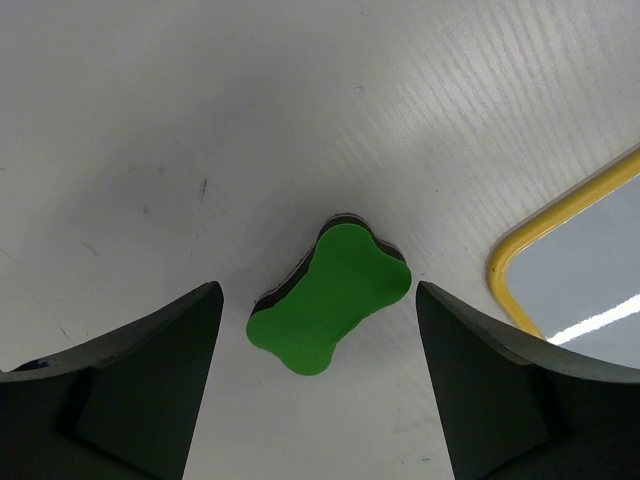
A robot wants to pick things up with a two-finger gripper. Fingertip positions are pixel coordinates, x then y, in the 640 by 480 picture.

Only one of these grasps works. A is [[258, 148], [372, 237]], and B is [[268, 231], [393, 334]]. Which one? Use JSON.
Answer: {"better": "B", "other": "finger_hits_object"}

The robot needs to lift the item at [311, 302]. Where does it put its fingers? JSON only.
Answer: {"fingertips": [[275, 251], [375, 329]]}

